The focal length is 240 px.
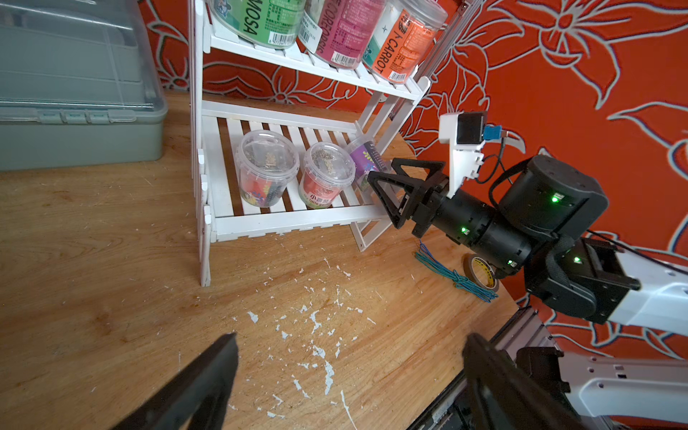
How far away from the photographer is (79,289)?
289 mm

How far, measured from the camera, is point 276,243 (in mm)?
434

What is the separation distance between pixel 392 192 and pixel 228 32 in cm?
25.7

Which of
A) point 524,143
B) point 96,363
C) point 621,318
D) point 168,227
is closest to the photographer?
point 621,318

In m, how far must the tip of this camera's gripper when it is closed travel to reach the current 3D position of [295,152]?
0.236

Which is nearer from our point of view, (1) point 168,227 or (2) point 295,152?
(2) point 295,152

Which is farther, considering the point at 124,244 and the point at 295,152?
the point at 124,244

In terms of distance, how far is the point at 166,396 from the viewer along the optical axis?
64mm

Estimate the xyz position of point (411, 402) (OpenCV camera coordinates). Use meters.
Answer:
(0.102, 0.294, 0.387)

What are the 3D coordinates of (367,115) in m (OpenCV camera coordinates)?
(0.038, -0.170, 0.472)

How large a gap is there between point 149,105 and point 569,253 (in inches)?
21.18

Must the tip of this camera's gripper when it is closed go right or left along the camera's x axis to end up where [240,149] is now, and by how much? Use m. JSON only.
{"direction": "left", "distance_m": 0.116}

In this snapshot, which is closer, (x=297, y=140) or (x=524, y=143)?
(x=297, y=140)

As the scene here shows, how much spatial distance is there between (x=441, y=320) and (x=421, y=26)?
48.8cm

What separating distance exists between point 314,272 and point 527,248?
31.7 centimetres

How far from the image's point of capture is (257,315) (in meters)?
0.358

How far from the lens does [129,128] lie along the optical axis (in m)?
0.335

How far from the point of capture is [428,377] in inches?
16.71

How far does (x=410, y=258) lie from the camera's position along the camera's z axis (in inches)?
22.21

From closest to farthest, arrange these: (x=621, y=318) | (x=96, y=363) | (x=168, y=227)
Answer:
1. (x=621, y=318)
2. (x=96, y=363)
3. (x=168, y=227)

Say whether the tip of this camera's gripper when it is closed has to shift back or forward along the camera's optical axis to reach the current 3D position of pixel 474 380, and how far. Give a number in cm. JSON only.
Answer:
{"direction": "back", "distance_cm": 1.7}

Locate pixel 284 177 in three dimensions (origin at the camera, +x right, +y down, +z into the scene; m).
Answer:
(-0.071, -0.032, 0.270)

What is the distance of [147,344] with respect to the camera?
11.38 inches

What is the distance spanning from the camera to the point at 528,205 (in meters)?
0.249

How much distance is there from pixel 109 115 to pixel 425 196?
16.26 inches

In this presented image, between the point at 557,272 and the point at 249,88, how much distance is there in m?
0.688

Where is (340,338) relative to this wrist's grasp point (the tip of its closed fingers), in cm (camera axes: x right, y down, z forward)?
(-1.3, 15.0, 29.8)
